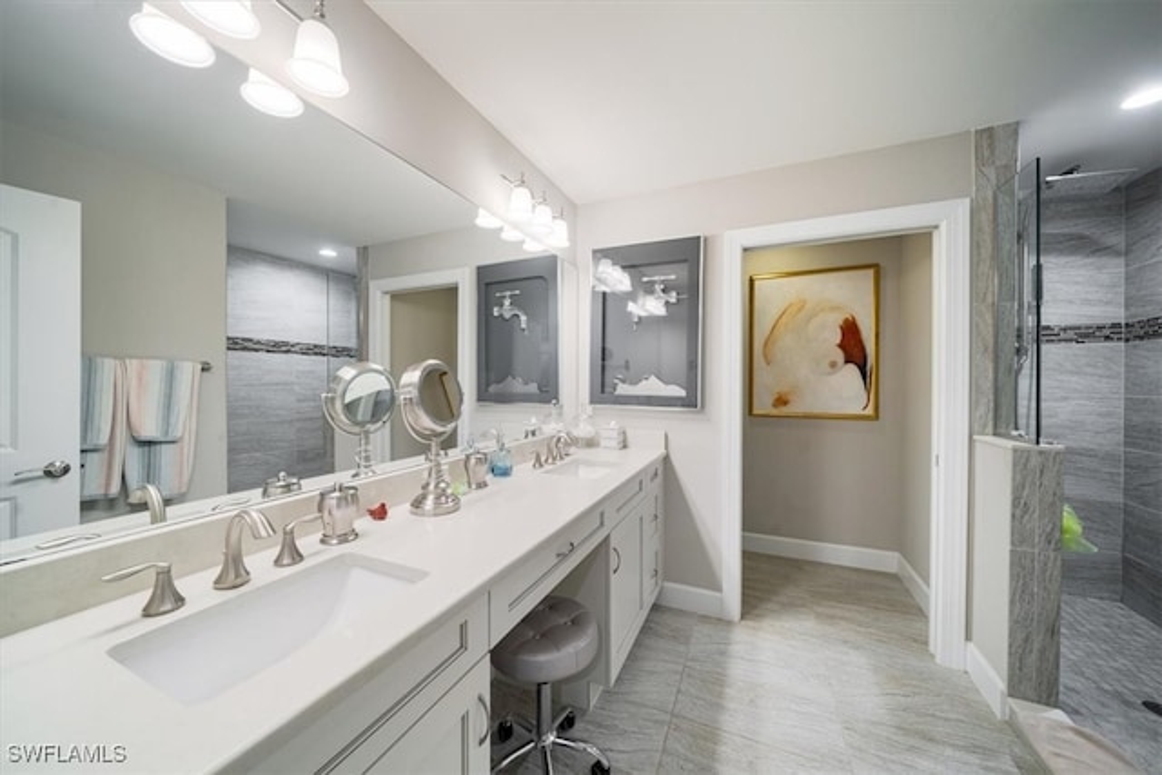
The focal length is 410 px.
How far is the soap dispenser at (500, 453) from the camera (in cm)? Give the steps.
Edge pixels: (501, 431), (501, 477)
Actual span ≈ 20.4 cm
Apparent span = 477 - 431 = 46 px
Depth = focal length * actual span / apparent span = 410 * 20.4 / 46 = 181.8 cm
